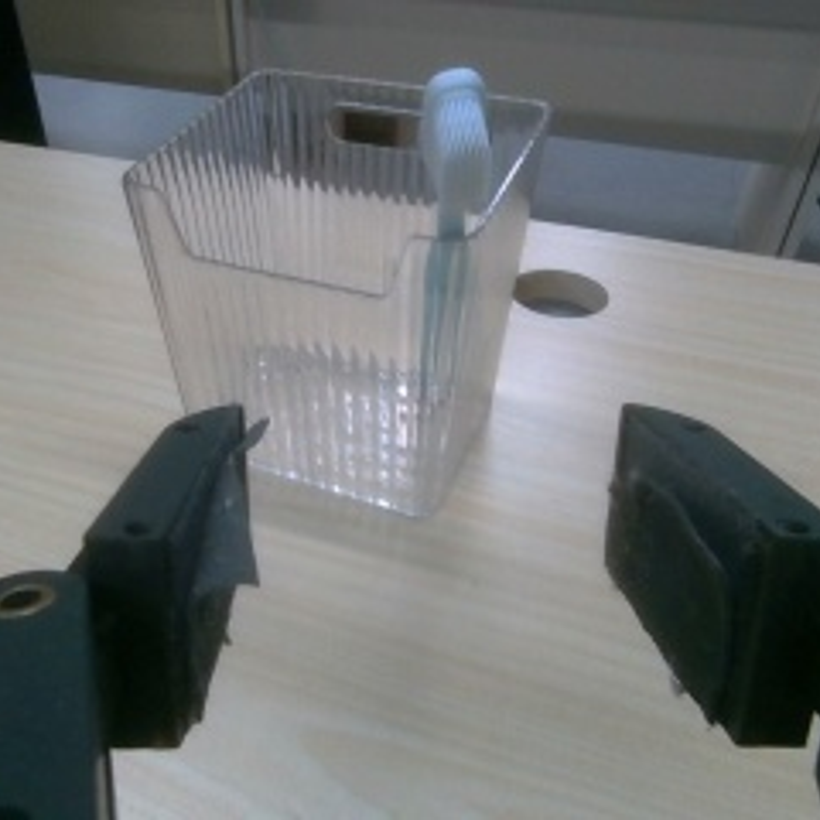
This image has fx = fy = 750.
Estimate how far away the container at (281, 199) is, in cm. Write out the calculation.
True size ≈ 14.1 cm
Edges: (272, 469), (350, 80)
Size in pixels = √((350 − 272)² + (469 − 80)²) = 397 px
Distance = focal length × true size ÷ size in pixels = 750 × 14.1 ÷ 397 = 26.6 cm
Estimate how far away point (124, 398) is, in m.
0.309
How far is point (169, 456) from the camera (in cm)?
8.6
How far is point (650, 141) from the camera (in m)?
1.408
